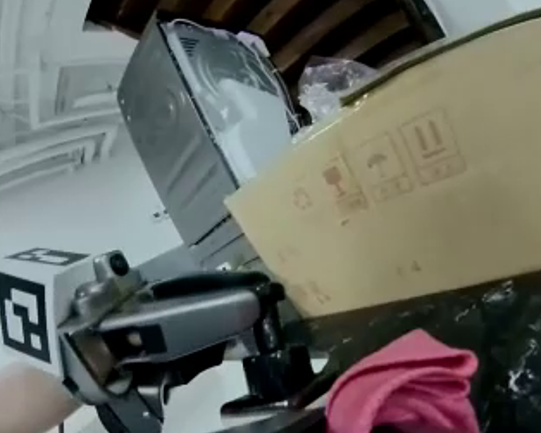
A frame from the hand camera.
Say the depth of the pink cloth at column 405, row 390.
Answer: Its depth is about 0.079 m.
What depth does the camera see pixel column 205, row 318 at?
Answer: Maybe 0.146 m.
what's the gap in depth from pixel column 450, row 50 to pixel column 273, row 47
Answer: Around 1.636 m deeper.
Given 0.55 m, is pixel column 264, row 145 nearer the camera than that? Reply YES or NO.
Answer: NO.
